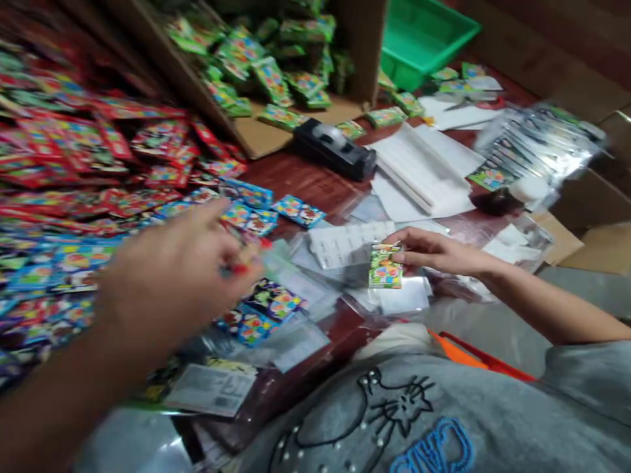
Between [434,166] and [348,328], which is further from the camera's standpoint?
[434,166]

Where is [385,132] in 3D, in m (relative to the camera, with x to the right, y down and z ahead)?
(0.155, -0.315, 0.461)

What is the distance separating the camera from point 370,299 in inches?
13.30

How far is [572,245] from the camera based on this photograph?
0.705 m

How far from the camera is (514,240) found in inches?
25.21

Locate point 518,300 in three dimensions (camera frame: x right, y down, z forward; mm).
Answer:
(253, 110, 206)

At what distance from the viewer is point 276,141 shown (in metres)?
0.451

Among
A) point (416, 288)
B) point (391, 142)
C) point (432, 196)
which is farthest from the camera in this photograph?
point (391, 142)

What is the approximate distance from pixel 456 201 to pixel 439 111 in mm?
331

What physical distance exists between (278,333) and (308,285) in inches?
3.85

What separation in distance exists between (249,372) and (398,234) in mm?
309

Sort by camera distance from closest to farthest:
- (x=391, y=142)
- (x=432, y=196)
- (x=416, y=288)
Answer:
(x=416, y=288), (x=432, y=196), (x=391, y=142)

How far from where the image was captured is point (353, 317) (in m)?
0.338

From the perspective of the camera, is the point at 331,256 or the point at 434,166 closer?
the point at 331,256

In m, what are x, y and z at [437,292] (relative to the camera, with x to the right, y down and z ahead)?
(0.538, 0.338, 0.837)

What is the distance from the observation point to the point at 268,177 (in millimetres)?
460

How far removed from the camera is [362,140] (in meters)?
0.458

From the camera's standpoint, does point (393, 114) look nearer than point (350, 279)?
No

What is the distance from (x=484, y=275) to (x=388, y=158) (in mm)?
374

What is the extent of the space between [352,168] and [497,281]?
343mm

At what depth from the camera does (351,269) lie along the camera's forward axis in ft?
1.178

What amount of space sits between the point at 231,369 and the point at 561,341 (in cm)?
42.8

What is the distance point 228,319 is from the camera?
1.110 feet
